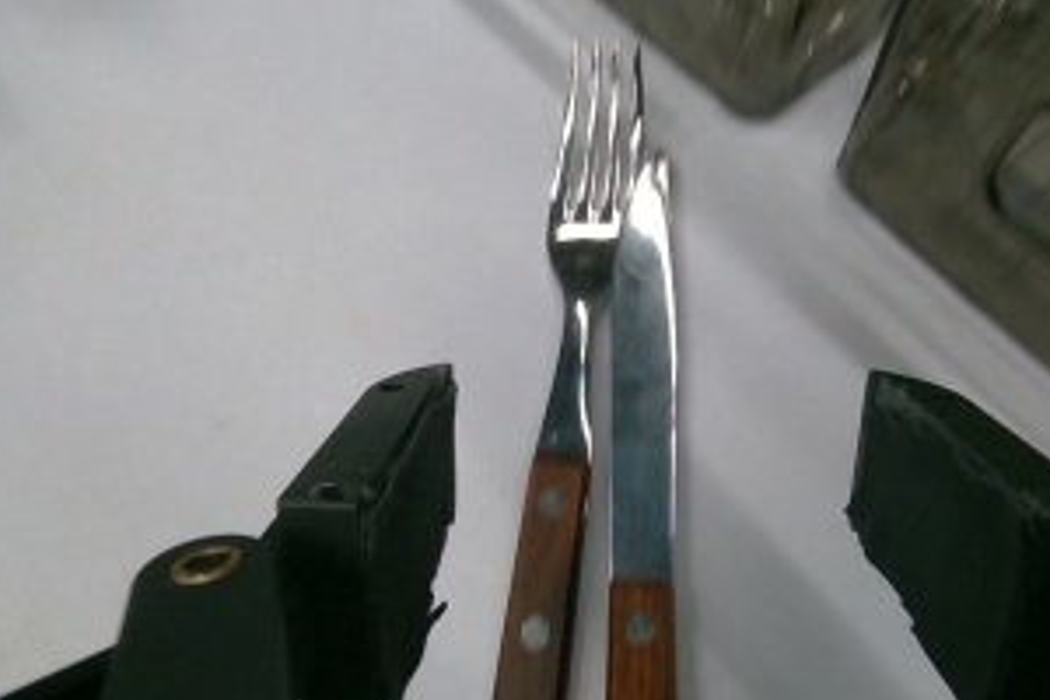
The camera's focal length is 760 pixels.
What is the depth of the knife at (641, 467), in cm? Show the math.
True span: about 1.3 cm
Edge pixels: (614, 467), (673, 467)
Apparent span = 673 - 614 = 59 px
Depth = focal length * true span / apparent span = 760 * 1.3 / 59 = 16.7 cm
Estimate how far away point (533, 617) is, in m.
0.15
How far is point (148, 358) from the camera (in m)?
0.20
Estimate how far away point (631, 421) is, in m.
0.17
